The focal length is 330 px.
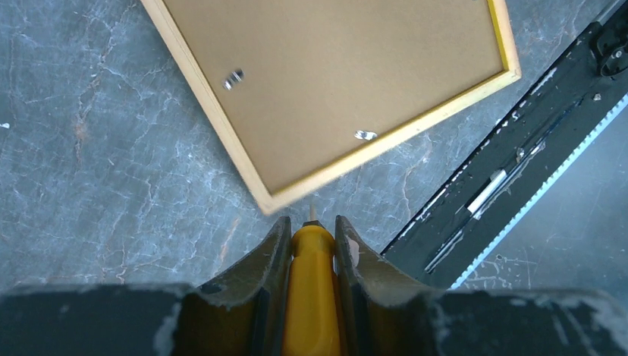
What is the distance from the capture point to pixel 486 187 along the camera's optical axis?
1.392 feet

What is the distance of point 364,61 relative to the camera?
33.8 cm

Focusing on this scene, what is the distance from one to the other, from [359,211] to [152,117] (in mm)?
242

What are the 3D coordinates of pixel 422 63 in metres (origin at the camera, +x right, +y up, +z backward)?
(0.117, 0.124, -0.354)

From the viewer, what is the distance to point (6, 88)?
0.922 feet

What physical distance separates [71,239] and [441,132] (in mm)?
413

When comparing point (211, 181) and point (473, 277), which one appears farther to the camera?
point (473, 277)

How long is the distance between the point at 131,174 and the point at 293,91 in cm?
17.8

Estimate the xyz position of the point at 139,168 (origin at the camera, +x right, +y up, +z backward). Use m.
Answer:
(-0.170, 0.010, -0.321)

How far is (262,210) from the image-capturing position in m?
0.352

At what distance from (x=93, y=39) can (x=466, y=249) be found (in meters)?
0.478

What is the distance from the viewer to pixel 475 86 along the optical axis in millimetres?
374

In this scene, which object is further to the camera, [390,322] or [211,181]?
[211,181]

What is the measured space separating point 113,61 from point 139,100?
39mm

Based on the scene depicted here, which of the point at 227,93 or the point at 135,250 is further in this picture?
the point at 135,250

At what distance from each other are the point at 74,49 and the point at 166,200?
0.507 ft

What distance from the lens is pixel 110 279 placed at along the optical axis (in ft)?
1.112

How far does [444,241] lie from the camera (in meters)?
0.427

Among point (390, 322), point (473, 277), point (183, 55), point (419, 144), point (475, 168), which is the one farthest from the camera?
point (473, 277)

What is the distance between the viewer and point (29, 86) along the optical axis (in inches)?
11.19

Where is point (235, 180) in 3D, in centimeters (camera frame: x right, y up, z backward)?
(-8.2, -0.2, -34.6)

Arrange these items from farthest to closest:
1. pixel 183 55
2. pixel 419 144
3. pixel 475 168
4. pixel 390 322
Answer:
pixel 475 168, pixel 419 144, pixel 183 55, pixel 390 322

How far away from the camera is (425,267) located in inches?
16.85
